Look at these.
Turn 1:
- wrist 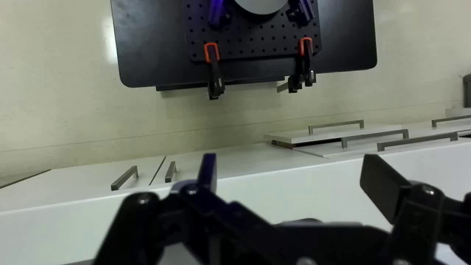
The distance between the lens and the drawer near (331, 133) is 89.4 centimetres.
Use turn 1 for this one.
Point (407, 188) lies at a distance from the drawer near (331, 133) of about 80.8 centimetres.
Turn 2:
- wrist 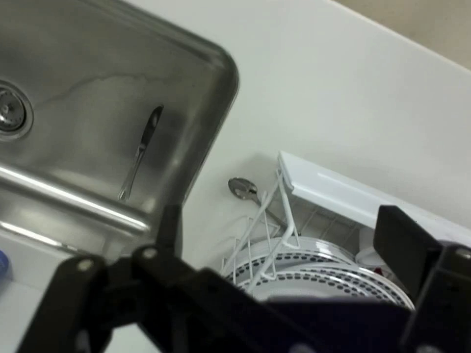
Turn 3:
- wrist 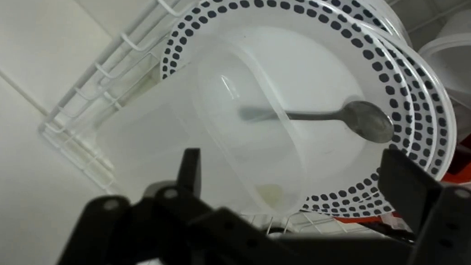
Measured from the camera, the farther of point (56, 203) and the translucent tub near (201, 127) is point (56, 203).
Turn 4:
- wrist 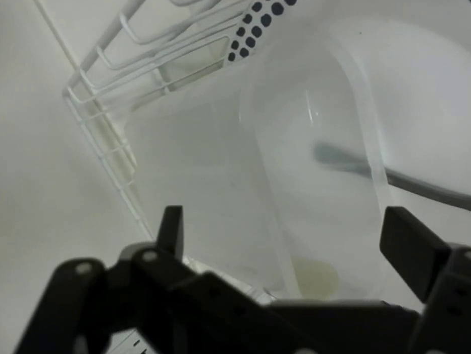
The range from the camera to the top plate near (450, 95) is 19.5 centimetres.
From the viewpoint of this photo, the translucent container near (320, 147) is 27.0 centimetres away.
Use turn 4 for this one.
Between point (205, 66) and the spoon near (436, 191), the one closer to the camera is the spoon near (436, 191).
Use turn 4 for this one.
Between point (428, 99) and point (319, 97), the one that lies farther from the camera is point (319, 97).
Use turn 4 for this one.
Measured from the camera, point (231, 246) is 24.0 centimetres away.
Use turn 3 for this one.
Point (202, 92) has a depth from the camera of 36.0 centimetres.
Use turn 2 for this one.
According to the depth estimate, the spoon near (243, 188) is 52.3 centimetres from the camera.
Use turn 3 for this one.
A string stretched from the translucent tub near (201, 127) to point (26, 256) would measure 23.6 centimetres.
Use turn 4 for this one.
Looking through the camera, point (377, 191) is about 25.2 centimetres away.
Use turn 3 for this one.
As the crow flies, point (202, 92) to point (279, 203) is 14.6 centimetres.
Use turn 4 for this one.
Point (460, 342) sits 7.5 centimetres from the camera.
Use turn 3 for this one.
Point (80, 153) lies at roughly 41.1 centimetres from the camera.
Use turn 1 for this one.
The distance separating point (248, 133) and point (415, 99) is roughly 93.2 centimetres.
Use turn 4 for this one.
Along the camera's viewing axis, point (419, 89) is 20.5 centimetres out.
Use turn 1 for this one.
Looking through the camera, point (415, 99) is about 143.7 centimetres away.
